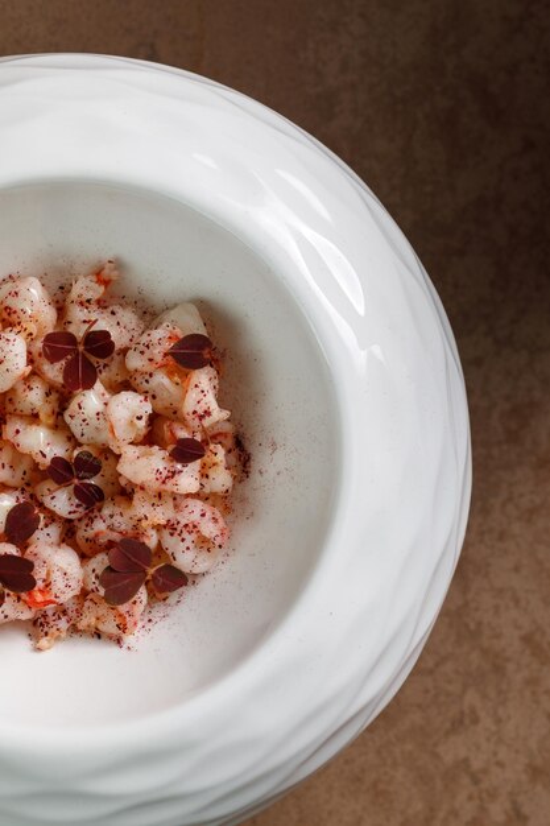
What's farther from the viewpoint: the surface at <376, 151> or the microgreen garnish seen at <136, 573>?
surface at <376, 151>
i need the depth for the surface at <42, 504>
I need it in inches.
21.9
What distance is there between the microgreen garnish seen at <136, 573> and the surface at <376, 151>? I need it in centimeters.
25.2
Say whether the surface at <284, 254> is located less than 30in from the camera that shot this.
yep
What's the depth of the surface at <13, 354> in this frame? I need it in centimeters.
53.4
